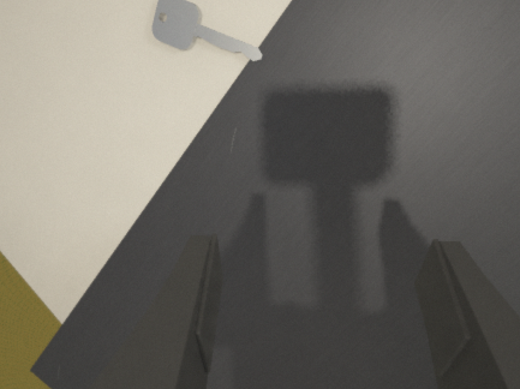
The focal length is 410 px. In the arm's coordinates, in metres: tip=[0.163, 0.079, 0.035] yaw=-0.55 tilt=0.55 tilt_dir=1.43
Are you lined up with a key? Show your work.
Key: pixel (190, 28)
Spot straight below the gripper: (353, 174)
Error right in the image: about -0.077 m
Error up in the image: about 0.062 m
Image right, in the arm's axes = (cos(yaw), sin(yaw)) = (cos(-0.55), sin(-0.55)) = (0.853, -0.523)
Image up, in the arm's axes = (-sin(yaw), cos(yaw)) = (0.523, 0.853)
Move = error right * image right + error up * image up = -0.077 * (0.853, -0.523) + 0.062 * (0.523, 0.853) = (-0.033, 0.093) m
Target = tip + move = (0.163, 0.079) + (-0.033, 0.093) = (0.130, 0.172) m
Length of the move = sqrt((-0.033)^2 + 0.093^2) = 0.099 m
Lined up (within 0.02 m)? 0.099 >= 0.02, so no
